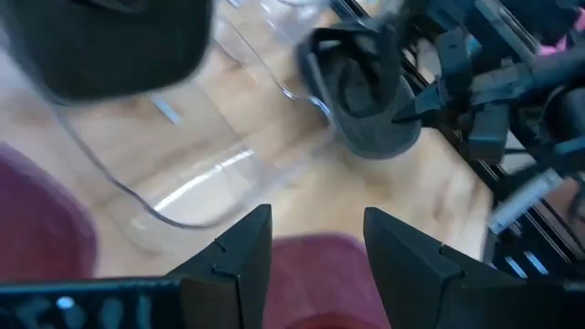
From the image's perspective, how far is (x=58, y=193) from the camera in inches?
7.08

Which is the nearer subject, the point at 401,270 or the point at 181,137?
the point at 401,270

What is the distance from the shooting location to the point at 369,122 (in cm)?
41.7

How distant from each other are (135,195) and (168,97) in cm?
11.2

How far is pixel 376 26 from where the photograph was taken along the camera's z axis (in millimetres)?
372

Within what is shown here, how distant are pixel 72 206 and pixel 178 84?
177 millimetres

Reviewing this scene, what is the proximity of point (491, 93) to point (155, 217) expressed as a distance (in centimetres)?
36.2

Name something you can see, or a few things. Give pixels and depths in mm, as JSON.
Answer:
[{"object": "grey cap", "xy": [366, 100], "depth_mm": 406}]

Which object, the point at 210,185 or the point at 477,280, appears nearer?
the point at 477,280

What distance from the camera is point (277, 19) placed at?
47.4 cm

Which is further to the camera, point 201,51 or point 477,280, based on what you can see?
point 201,51

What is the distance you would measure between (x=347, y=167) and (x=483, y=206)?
0.33 metres

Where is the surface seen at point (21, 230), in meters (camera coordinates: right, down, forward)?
(-0.165, 0.038, 0.177)

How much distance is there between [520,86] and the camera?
30.9cm

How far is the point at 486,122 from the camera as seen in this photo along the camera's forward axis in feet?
1.05

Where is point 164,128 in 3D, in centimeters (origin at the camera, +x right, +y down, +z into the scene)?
(-12.6, -3.8, 28.5)

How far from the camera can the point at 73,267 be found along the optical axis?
0.18 metres

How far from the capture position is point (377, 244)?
9.2 centimetres
